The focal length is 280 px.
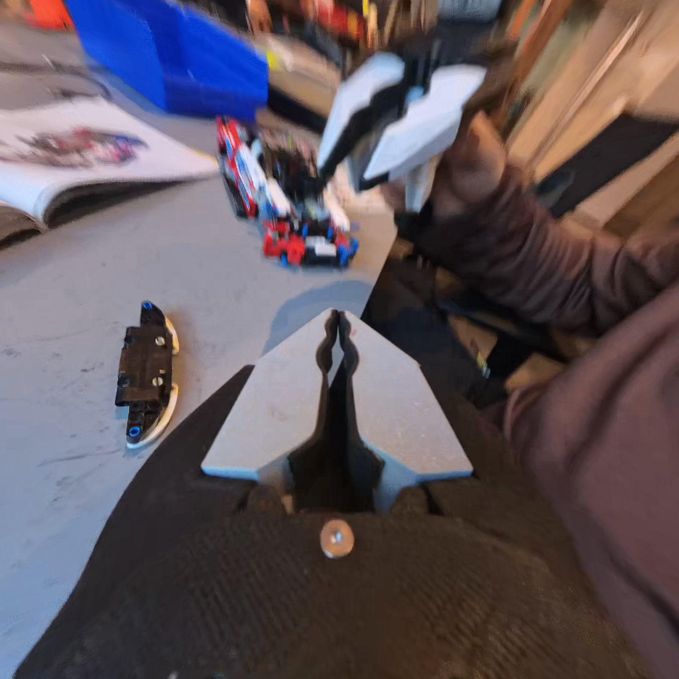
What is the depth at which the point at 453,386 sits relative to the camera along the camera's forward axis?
354 mm

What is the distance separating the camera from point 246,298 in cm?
26.4

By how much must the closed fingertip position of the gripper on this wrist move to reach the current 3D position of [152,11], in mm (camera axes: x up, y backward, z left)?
(640, -417, 374)

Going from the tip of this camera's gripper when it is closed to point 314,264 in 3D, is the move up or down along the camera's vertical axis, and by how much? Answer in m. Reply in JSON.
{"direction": "up", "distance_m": 0.072}

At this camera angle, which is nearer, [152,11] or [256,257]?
[256,257]

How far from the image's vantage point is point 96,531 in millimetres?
134

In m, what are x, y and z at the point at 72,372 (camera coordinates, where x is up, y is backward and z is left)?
(-0.020, -0.175, 0.164)

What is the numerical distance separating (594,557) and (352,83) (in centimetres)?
31.4

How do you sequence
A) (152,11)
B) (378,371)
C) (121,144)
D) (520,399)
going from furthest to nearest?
(152,11), (121,144), (520,399), (378,371)

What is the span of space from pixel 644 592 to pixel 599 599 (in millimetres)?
22

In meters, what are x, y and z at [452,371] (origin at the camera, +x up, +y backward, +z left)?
(-0.041, -0.365, -0.145)

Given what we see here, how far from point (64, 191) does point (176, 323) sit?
0.514ft

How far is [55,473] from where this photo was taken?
14.2cm

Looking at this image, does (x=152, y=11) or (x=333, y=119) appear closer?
(x=333, y=119)

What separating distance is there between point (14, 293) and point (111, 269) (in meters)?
0.06

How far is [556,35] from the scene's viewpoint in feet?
13.99

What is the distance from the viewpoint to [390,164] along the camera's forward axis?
0.441 feet

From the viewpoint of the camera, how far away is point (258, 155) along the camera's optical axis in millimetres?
356

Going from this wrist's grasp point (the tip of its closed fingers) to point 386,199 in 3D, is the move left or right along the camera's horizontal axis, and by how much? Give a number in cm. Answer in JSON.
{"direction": "right", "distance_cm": 4.1}

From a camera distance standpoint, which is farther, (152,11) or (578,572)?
(152,11)

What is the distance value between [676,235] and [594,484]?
0.29 m

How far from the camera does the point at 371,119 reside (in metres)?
0.16

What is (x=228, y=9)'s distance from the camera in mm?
800

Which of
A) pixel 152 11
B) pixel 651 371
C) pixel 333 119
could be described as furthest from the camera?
pixel 152 11

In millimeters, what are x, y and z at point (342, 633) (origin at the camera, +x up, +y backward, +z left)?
(-41, -40, 0)

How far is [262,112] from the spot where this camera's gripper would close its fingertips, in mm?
741

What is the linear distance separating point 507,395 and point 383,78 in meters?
0.34
